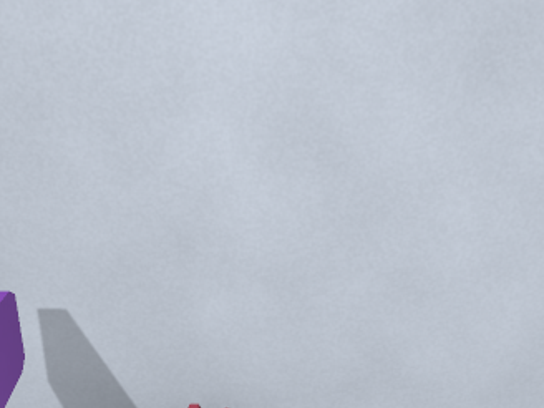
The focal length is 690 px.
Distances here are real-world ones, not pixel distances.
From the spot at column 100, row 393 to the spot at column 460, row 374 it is 2.7 inches.
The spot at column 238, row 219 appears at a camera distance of 4.7 inches.
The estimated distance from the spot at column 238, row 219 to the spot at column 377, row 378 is 1.7 inches.
